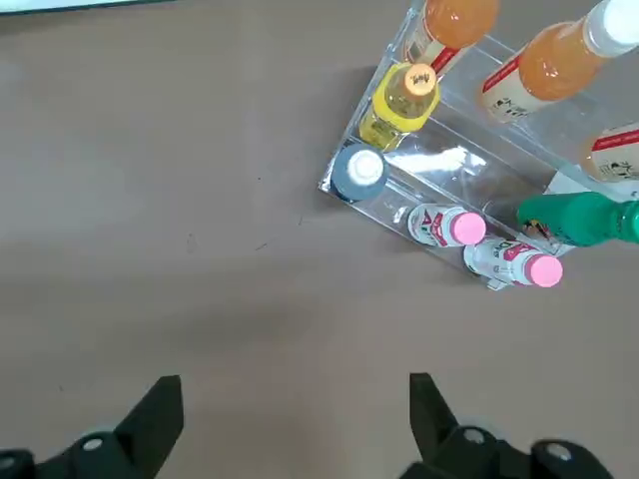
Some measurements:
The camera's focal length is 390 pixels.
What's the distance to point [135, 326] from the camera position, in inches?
26.4 in

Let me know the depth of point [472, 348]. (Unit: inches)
26.6 in

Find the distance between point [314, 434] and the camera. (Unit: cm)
68.5 cm

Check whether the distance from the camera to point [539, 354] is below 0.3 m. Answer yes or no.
no

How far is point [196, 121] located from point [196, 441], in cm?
56.0 cm

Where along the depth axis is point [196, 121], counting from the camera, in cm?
64.2 cm

